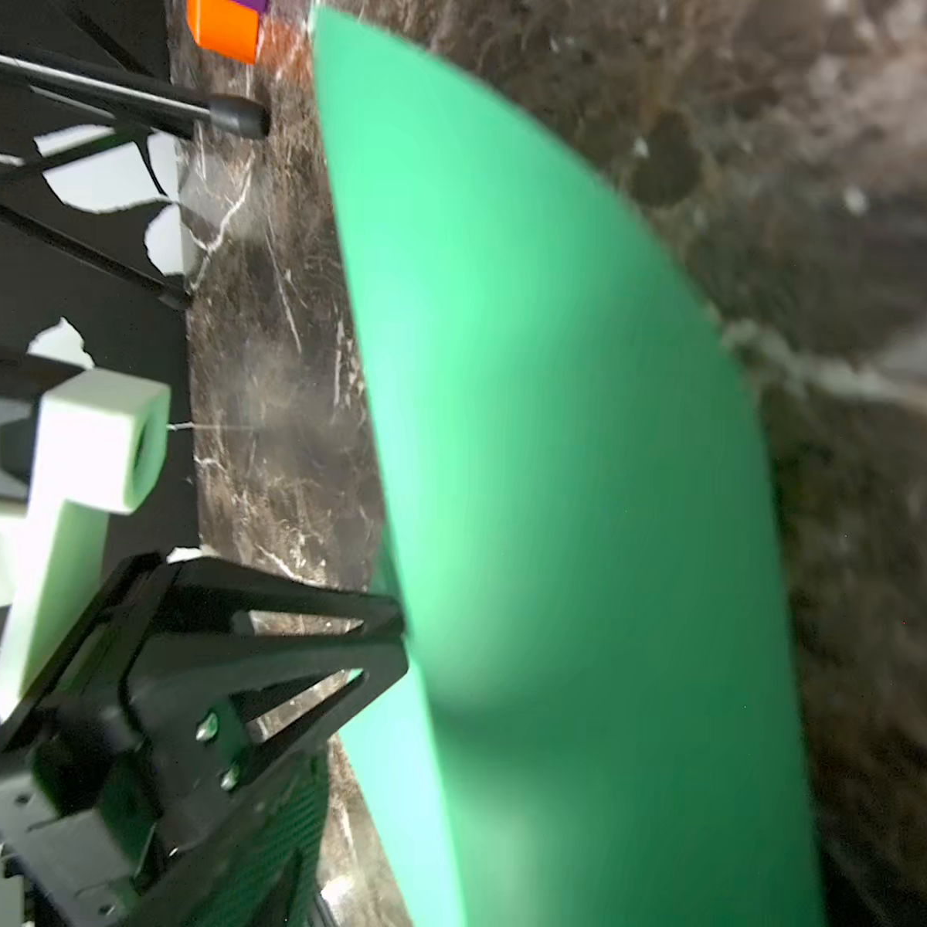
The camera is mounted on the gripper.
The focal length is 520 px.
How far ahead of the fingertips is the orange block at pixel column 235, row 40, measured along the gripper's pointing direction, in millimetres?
About 287 mm
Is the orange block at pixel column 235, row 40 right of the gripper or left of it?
Left
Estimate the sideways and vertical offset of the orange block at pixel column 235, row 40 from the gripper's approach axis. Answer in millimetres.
161 mm to the left, 159 mm up
